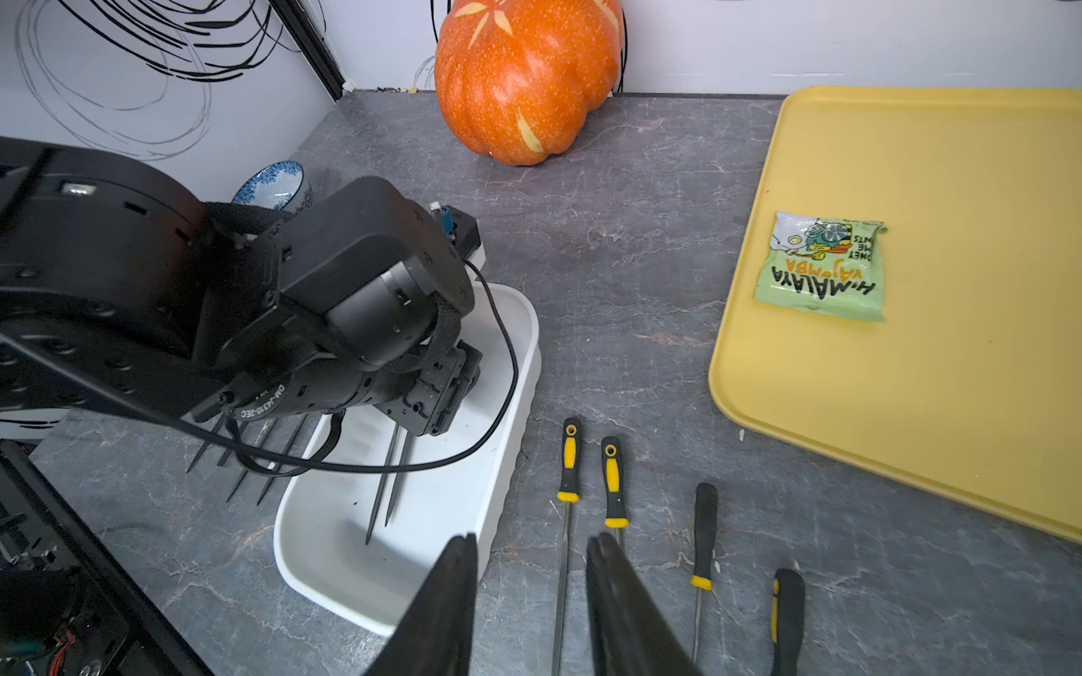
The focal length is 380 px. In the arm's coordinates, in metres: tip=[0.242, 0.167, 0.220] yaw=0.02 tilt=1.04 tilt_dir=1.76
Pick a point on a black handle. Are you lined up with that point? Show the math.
Black handle: at (704, 491)
Spot straight below the gripper: (611, 574)
Gap right in the picture ≈ 0.071 m
Gap up in the picture ≈ 0.048 m
Picture right, in the arm's axes = (cos(yaw), sin(yaw)) = (cos(0.02), sin(0.02)) = (1.000, 0.020)
Picture up, in the arm's axes = (-sin(yaw), cos(yaw)) = (-0.020, 1.000)
Move = gap right × picture right + gap up × picture up = 0.071 × (1.000, 0.020) + 0.048 × (-0.020, 1.000) = (0.070, 0.049) m
New position = tip + move = (0.242, 0.167) + (0.070, 0.049) = (0.312, 0.216) m
Distance to move = √(0.070² + 0.049²) = 0.085 m
Lined up (within 0.02 m)? 0.085 ≥ 0.02, so no
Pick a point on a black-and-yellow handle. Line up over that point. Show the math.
Black-and-yellow handle: at (572, 428)
Spot straight below the gripper: (611, 574)
Gap right in the picture ≈ -0.020 m
Gap up in the picture ≈ 0.097 m
Picture right, in the arm's axes = (cos(yaw), sin(yaw)) = (cos(0.02), sin(0.02)) = (1.000, 0.020)
Picture up, in the arm's axes = (-sin(yaw), cos(yaw)) = (-0.020, 1.000)
Move = gap right × picture right + gap up × picture up = -0.020 × (1.000, 0.020) + 0.097 × (-0.020, 1.000) = (-0.022, 0.097) m
New position = tip + move = (0.242, 0.167) + (-0.022, 0.097) = (0.220, 0.264) m
Distance to move = √((-0.022)² + 0.097²) = 0.099 m
Lined up before the move (within 0.02 m)? 0.099 ≥ 0.02, so no
